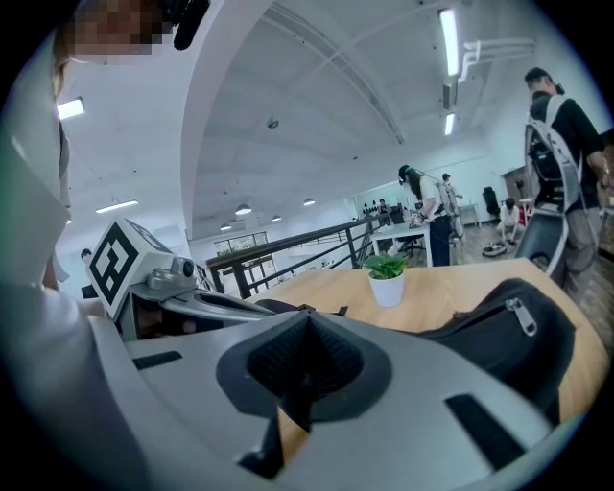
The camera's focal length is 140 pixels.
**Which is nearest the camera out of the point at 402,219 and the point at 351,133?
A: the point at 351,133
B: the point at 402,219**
B

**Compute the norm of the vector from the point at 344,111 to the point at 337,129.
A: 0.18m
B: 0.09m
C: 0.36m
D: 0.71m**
D

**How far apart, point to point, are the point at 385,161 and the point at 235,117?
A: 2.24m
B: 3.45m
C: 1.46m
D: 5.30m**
D

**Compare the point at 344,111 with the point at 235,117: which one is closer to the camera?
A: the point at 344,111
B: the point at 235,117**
B

